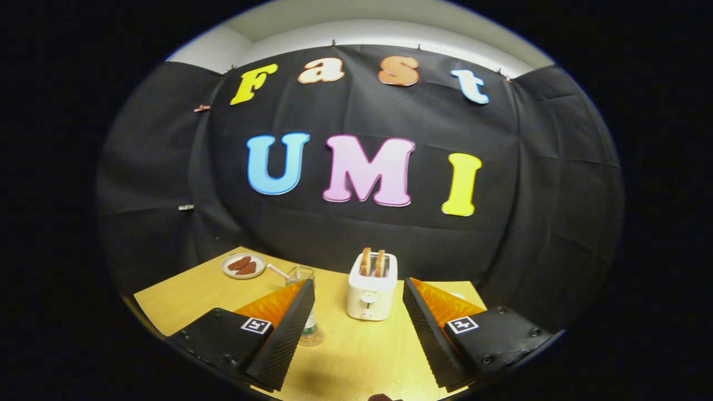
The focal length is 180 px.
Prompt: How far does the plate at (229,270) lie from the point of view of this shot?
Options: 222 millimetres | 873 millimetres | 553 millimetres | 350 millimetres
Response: 553 millimetres

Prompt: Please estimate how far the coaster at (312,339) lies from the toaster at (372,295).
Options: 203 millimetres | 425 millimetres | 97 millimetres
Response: 203 millimetres

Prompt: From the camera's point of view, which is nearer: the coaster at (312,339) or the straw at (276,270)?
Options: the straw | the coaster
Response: the coaster

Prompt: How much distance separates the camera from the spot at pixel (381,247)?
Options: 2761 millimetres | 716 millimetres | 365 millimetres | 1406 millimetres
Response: 716 millimetres

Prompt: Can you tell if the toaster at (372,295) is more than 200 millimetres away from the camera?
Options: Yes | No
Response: Yes

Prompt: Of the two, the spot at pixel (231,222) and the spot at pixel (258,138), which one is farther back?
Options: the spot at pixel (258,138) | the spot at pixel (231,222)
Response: the spot at pixel (231,222)

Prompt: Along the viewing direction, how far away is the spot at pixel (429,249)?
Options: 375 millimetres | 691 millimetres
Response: 691 millimetres

